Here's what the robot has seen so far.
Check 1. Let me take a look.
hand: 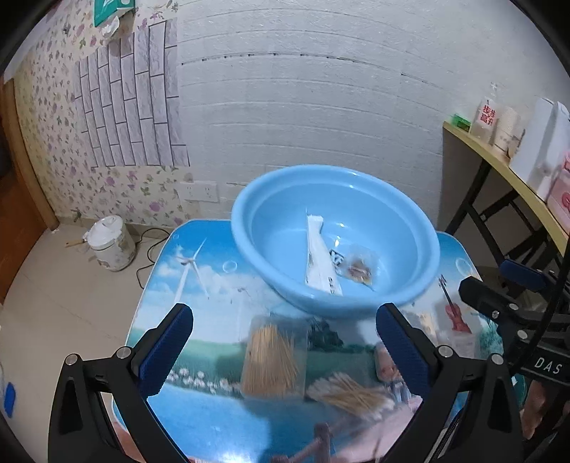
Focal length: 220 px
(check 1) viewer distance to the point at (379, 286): 281 mm
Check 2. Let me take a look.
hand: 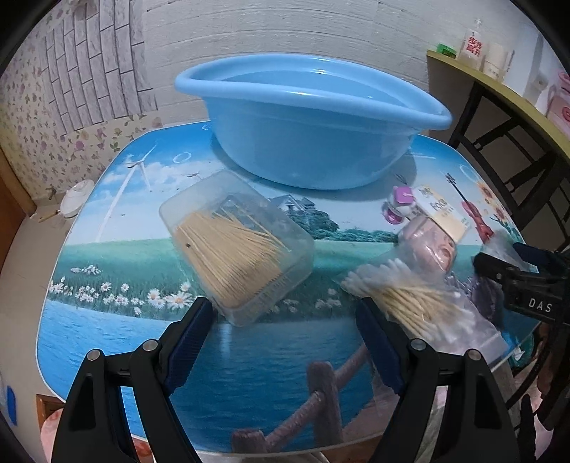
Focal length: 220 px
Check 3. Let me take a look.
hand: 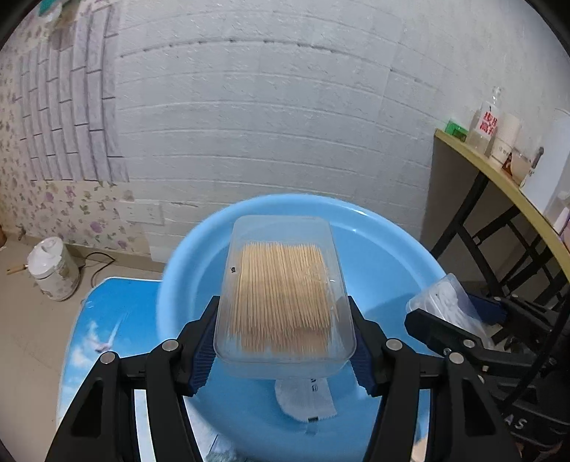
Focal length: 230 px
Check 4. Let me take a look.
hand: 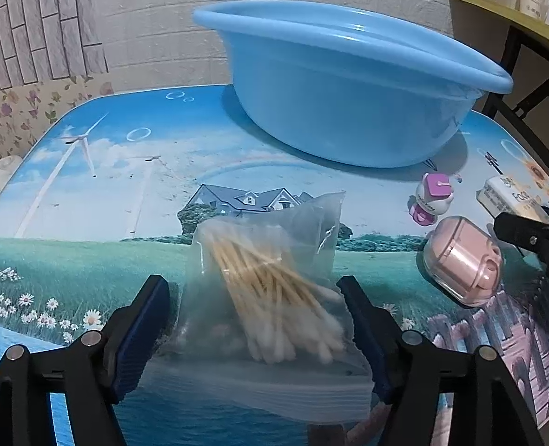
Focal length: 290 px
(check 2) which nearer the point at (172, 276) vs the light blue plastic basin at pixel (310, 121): The light blue plastic basin at pixel (310, 121)
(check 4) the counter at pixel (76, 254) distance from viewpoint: 129 mm
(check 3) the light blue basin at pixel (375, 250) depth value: 252 mm
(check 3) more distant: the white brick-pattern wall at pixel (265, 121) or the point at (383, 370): The white brick-pattern wall at pixel (265, 121)
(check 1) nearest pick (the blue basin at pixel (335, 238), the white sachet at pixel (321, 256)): The white sachet
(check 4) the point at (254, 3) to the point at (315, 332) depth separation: 119 mm
